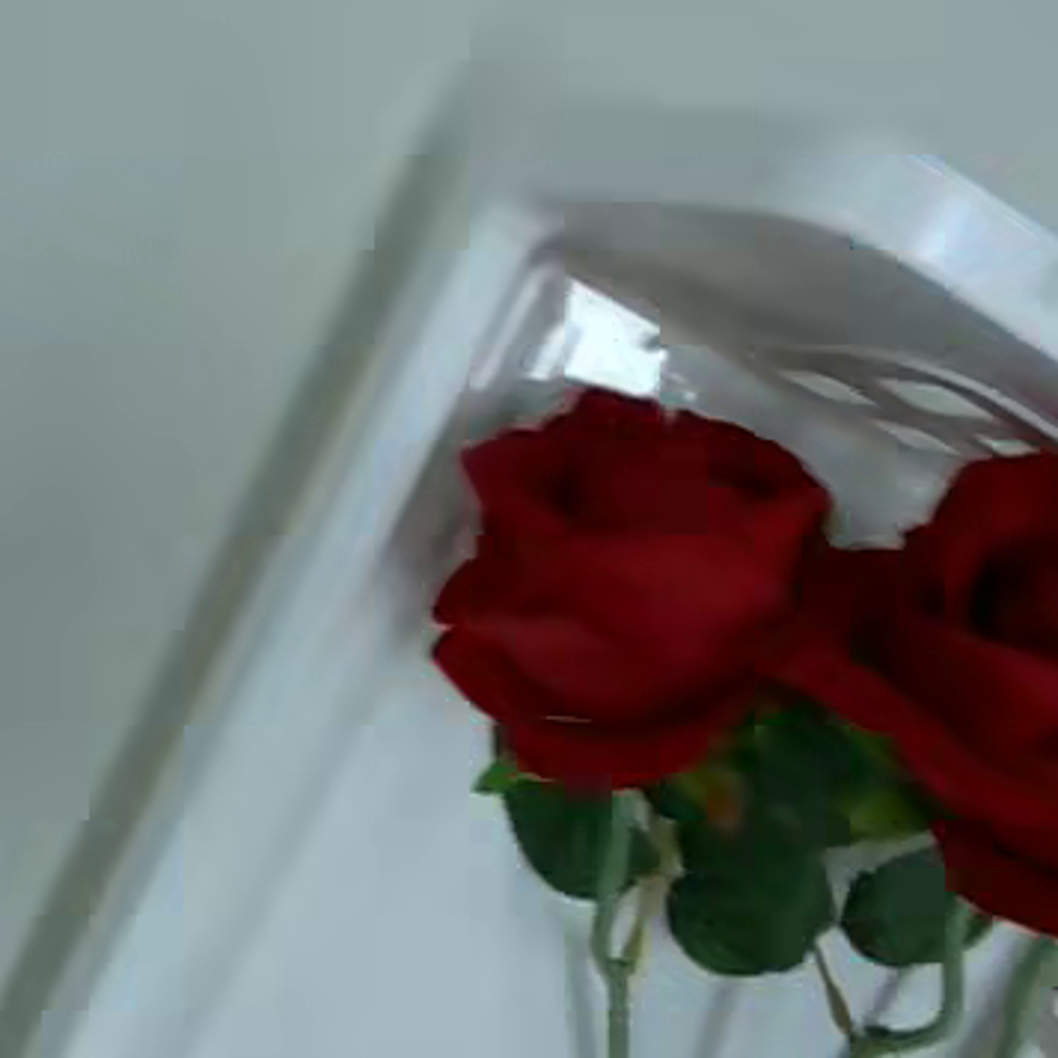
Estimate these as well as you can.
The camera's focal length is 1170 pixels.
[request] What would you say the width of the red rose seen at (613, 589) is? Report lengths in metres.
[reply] approximately 0.058 m
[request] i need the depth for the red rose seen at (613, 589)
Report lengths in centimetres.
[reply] approximately 20.4 cm
